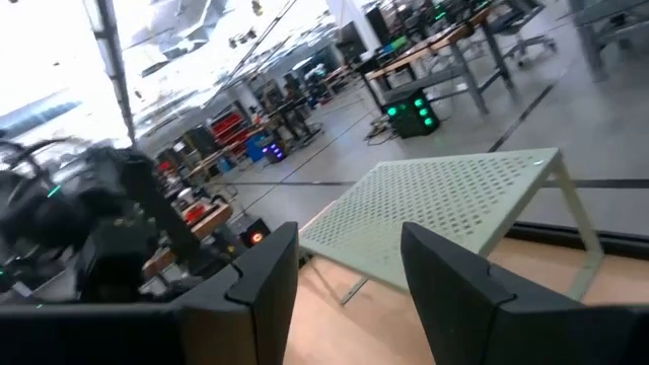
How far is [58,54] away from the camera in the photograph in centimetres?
347.2

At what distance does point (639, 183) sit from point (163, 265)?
2384 millimetres

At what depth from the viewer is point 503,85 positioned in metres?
3.60

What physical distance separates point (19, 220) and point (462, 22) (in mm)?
3603

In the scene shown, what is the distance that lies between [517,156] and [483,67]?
165.71 inches

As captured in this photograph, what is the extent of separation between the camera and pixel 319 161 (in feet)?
16.19

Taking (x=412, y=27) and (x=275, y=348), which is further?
(x=412, y=27)

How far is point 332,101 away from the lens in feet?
19.64

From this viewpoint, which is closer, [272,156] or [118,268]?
[118,268]

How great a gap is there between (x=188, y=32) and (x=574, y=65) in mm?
4696

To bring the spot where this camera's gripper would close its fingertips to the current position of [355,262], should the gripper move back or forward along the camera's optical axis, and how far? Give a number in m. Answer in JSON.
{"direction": "forward", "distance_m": 0.280}

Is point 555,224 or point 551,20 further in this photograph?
point 551,20

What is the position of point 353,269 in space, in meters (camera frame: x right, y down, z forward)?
(0.036, 0.106, 0.390)

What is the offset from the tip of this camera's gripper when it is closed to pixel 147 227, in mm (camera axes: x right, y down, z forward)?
(-200, 33, 245)

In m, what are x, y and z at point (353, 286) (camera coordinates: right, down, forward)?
(0.056, 0.199, 0.615)

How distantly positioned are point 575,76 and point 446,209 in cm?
336.3

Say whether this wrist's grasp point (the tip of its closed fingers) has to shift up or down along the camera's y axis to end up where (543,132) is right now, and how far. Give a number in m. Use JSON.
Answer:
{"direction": "up", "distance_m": 0.365}

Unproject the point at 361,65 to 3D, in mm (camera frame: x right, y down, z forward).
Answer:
(442, -1326, 3809)

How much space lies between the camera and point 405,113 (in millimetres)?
3549

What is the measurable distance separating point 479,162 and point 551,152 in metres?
0.08

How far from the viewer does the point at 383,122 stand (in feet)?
15.26

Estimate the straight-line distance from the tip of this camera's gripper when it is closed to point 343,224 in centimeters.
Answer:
39.1

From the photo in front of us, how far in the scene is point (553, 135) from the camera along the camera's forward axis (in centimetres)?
228.1

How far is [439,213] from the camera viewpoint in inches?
14.88

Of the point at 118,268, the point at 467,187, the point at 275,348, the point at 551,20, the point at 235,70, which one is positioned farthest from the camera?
the point at 235,70

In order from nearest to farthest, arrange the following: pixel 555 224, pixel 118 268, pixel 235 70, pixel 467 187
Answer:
pixel 118 268
pixel 467 187
pixel 555 224
pixel 235 70

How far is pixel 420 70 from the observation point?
3.77 meters
